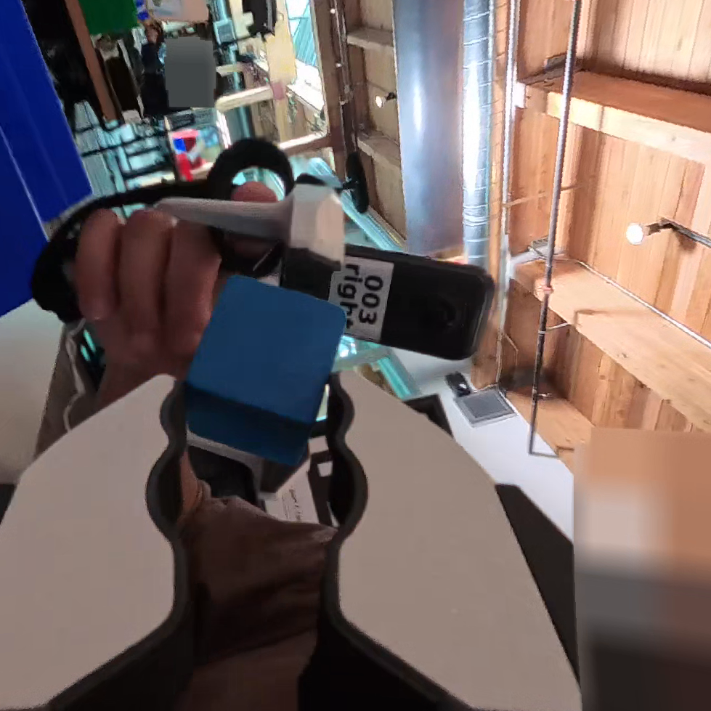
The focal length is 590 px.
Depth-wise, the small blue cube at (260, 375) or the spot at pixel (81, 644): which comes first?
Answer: spot at pixel (81, 644)
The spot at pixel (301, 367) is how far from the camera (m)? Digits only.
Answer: 0.131
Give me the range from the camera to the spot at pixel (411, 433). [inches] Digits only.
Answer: 4.2
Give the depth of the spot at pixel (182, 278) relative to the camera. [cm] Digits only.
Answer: 23.0
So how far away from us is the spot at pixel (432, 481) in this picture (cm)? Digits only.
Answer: 9.5
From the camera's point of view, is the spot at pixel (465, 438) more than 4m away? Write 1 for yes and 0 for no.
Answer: 1
